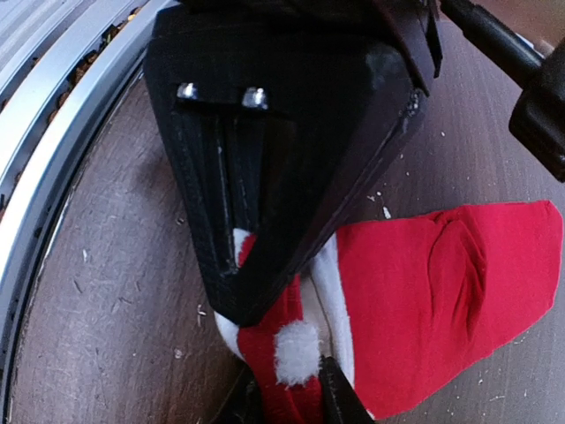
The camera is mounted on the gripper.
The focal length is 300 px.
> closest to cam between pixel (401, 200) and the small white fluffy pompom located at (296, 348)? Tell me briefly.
Closer: the small white fluffy pompom located at (296, 348)
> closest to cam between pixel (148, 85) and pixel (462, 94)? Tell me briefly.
Closer: pixel (148, 85)
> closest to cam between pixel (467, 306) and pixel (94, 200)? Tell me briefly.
Closer: pixel (94, 200)
